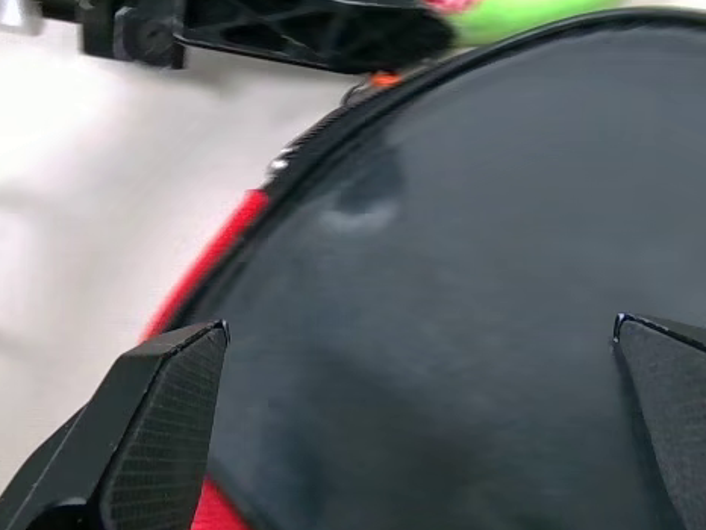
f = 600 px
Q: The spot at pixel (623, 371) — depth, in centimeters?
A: 10.7 centimeters
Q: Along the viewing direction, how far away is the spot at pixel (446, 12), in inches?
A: 6.9 inches
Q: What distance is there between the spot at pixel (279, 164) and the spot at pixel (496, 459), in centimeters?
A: 8.8 centimeters
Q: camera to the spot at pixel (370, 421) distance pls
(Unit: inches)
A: 4.3 inches
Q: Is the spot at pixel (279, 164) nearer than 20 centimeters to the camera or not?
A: yes
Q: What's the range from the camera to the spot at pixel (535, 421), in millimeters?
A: 105 millimeters
